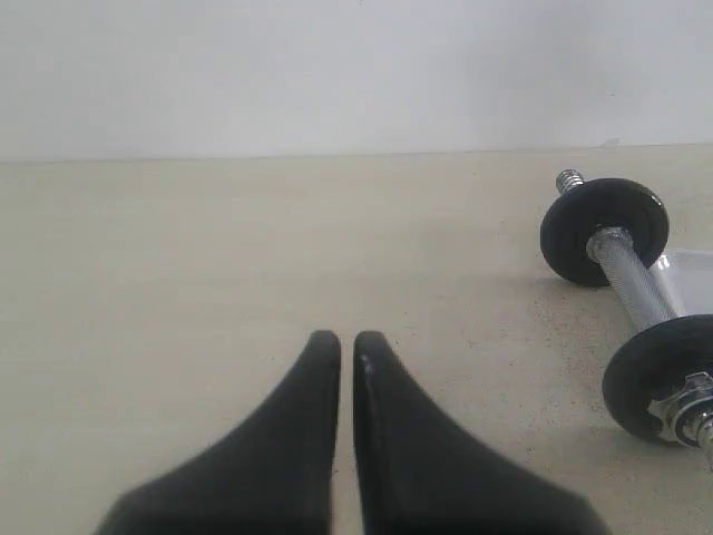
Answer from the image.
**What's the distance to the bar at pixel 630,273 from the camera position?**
36.7cm

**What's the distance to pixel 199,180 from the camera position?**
63.1cm

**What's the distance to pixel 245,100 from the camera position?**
62.7cm

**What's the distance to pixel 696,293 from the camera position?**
44.0cm

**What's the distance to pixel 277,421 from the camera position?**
7.7cm

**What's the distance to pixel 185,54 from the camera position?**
59.3cm

